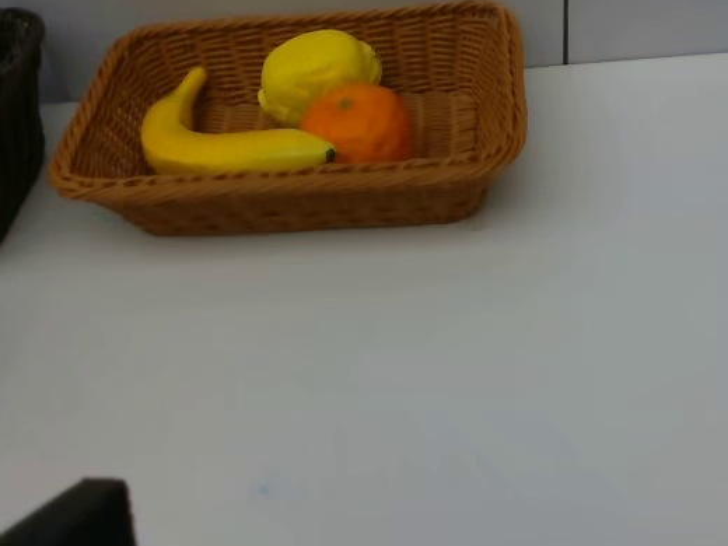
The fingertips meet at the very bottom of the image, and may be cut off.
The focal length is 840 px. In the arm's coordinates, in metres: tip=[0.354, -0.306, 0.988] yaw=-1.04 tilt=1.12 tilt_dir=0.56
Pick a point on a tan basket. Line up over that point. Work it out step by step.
Tan basket: at (350, 202)
Spot straight below the gripper: below the picture
Error right in the picture ≈ -0.079 m
Error up in the picture ≈ 0.345 m
Picture right, in the arm's axes = (cos(yaw), sin(yaw)) = (cos(-1.04), sin(-1.04)) = (0.506, -0.862)
Picture up, in the arm's axes = (-sin(yaw), cos(yaw)) = (0.862, 0.506)
Move = error right * picture right + error up * picture up = -0.079 * (0.506, -0.862) + 0.345 * (0.862, 0.506) = (0.257, 0.243) m
Goal = tip + move = (0.354, -0.306) + (0.257, 0.243) = (0.611, -0.063) m
Length of the move = sqrt(0.257^2 + 0.243^2) = 0.354 m
Lined up before moving (within 0.02 m)? 0.354 >= 0.02, so no
